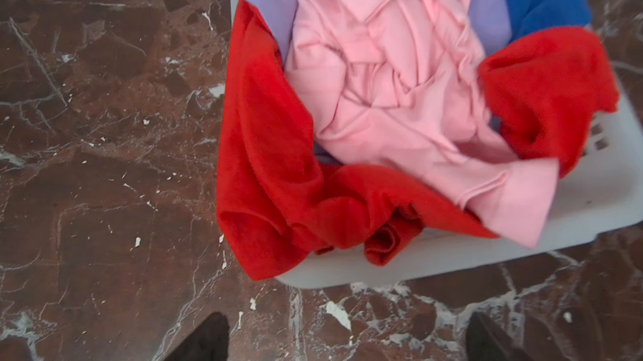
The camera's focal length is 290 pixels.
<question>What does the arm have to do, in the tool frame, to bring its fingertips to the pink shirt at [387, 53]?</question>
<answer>1.3 in to the right, 2.3 in up, 6.2 in forward</answer>
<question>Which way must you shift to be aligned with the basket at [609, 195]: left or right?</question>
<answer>Right</answer>
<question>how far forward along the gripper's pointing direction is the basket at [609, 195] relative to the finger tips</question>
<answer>About 3.7 in</answer>
